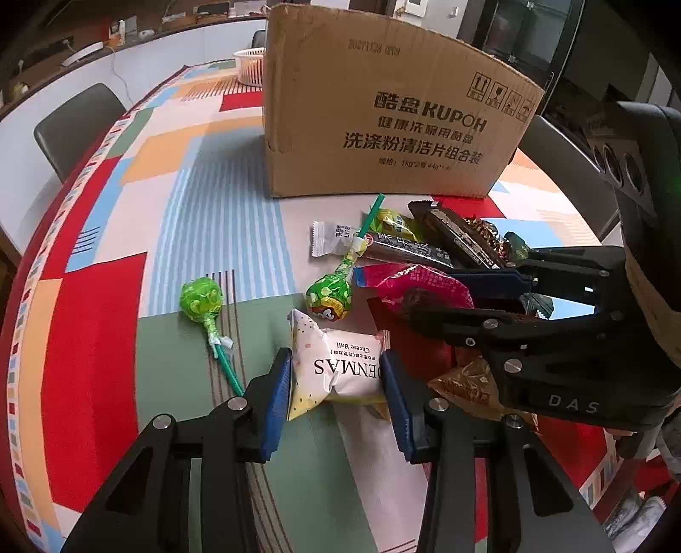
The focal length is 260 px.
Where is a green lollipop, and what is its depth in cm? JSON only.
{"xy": [199, 296], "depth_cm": 12.2}
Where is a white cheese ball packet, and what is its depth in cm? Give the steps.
Position in the image: (336, 365)
Endpoints: (292, 364), (379, 365)
Span in the image = √((379 − 292)² + (365 − 364)²) = 87 px
Real span ≈ 3.7 cm
Distance = focal length × real span / span in the image = 260 × 3.7 / 87 = 11.1 cm
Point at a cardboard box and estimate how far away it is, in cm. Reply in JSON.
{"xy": [374, 102], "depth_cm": 13.8}
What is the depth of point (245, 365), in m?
0.129
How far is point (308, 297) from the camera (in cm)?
14.1
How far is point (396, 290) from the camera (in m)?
0.126
